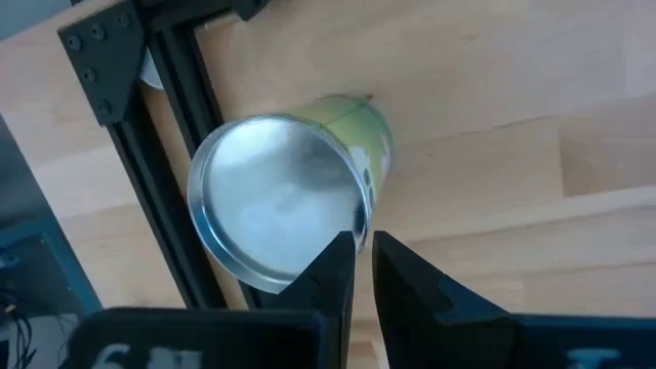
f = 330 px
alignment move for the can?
Left 0.024 metres; up 0.022 metres.
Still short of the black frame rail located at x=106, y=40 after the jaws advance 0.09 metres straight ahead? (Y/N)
Y.
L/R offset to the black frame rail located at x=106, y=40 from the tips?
Left 0.144 metres.
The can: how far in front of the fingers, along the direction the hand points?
About 0.017 metres.
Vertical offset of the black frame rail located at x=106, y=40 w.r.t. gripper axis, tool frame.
Up 0.071 metres.
